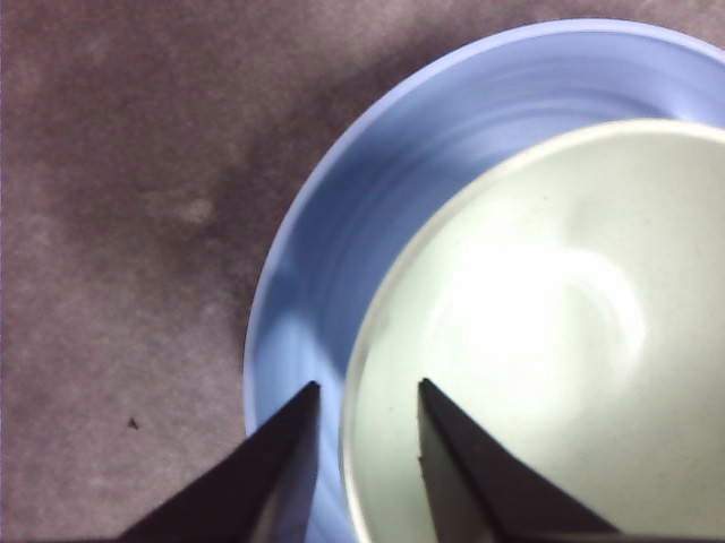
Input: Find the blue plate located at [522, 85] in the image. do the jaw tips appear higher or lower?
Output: Lower.
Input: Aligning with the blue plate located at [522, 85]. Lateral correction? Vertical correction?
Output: 4.4 cm right, 6.9 cm up.
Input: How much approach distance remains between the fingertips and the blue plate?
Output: 5.8 cm.
